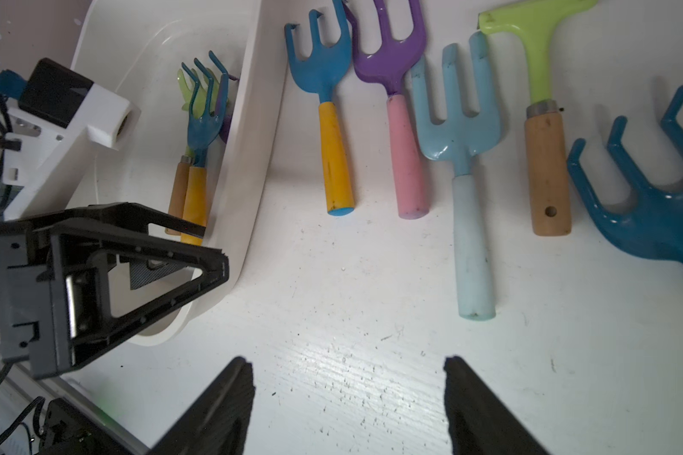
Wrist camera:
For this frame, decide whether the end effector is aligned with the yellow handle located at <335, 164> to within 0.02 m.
yes
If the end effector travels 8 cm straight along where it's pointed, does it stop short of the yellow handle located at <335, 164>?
yes
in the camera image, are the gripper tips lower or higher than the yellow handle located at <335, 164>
lower
